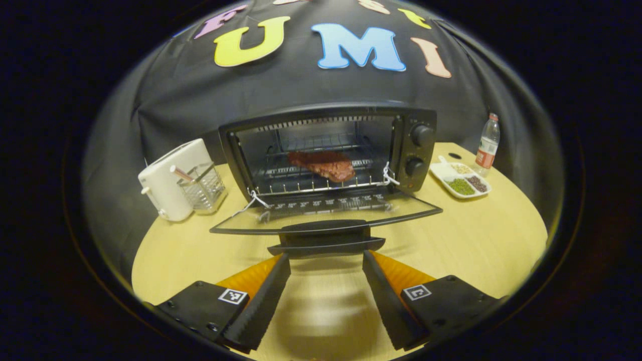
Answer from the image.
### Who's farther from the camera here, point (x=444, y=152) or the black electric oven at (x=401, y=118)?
point (x=444, y=152)

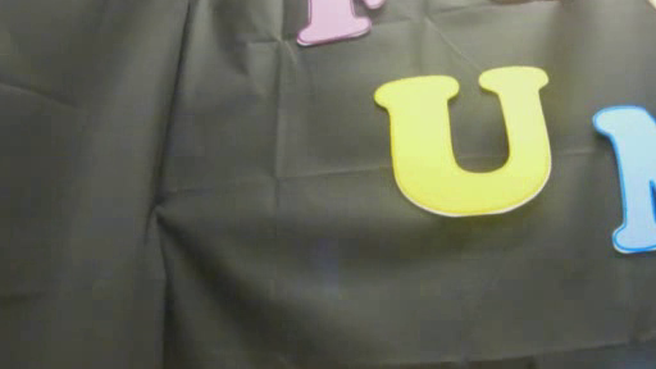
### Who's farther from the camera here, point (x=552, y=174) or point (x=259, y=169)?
point (x=259, y=169)

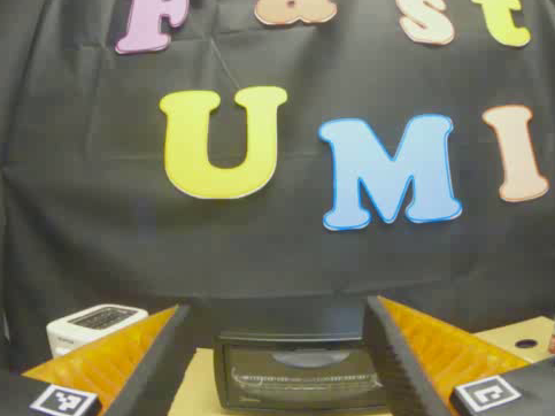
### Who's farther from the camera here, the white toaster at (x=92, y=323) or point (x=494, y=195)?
point (x=494, y=195)

